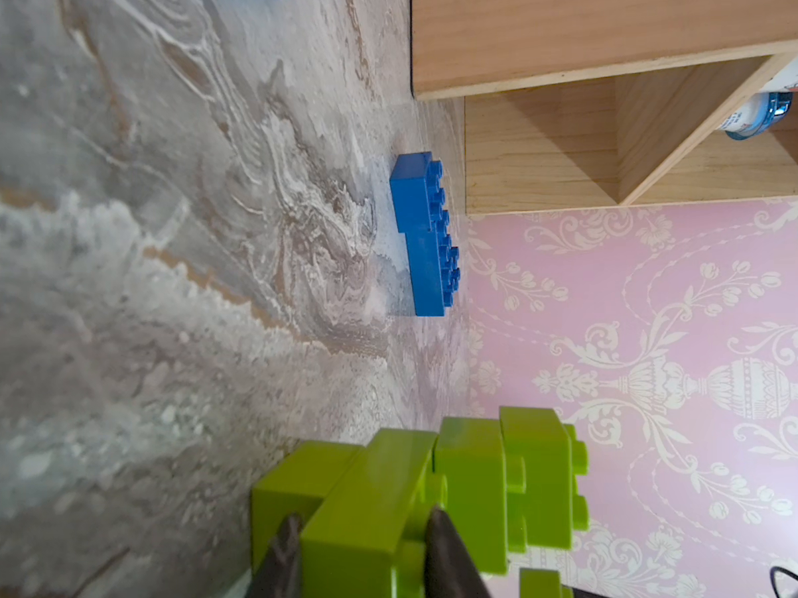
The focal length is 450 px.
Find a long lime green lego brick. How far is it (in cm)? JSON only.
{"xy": [364, 533], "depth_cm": 8.3}
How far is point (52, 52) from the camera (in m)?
0.06
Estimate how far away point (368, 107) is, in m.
0.21
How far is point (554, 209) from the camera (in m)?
0.63
